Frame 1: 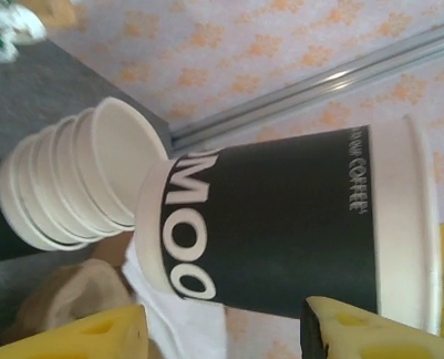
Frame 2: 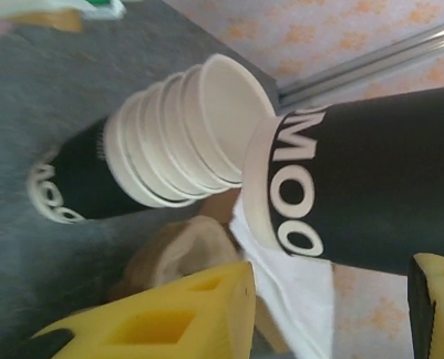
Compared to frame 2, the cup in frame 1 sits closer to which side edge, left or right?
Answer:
left
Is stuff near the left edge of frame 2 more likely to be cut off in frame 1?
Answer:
yes
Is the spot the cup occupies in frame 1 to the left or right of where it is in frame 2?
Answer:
left
